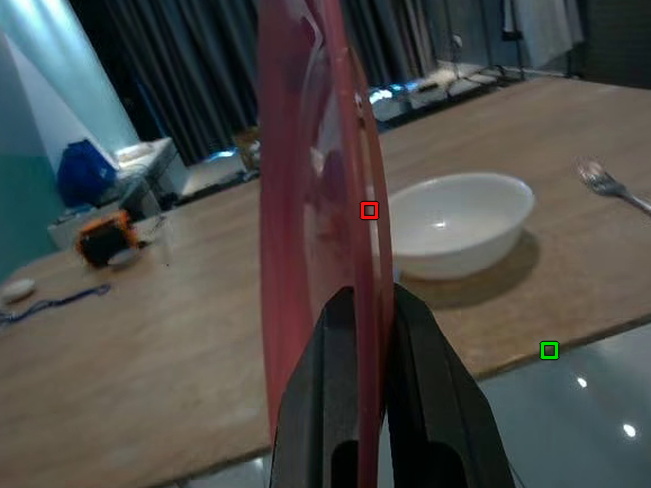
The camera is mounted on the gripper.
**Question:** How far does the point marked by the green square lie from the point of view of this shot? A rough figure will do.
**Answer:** 29 cm.

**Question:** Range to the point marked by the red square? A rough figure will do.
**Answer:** 7 cm.

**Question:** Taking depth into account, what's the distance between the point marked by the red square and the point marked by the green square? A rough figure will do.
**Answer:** 27 cm.

